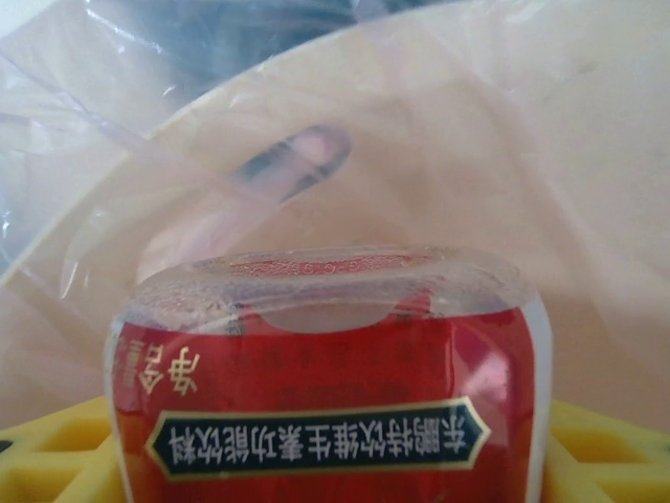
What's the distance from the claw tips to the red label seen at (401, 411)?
1.7 in.
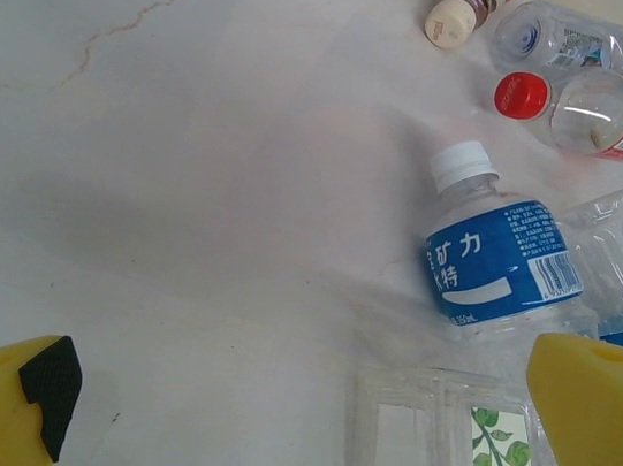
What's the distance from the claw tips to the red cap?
10.2 in.
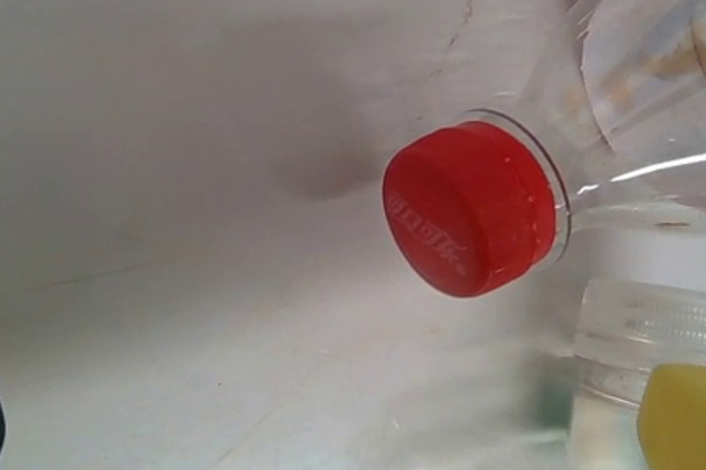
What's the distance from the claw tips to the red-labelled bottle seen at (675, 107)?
3.5 in.
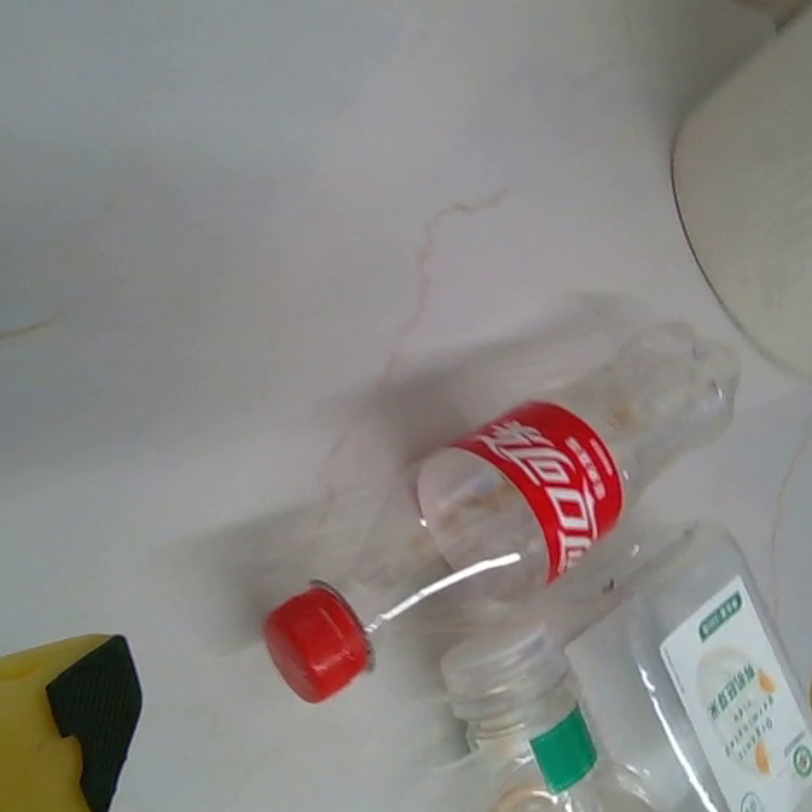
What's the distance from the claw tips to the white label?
8.7 in.
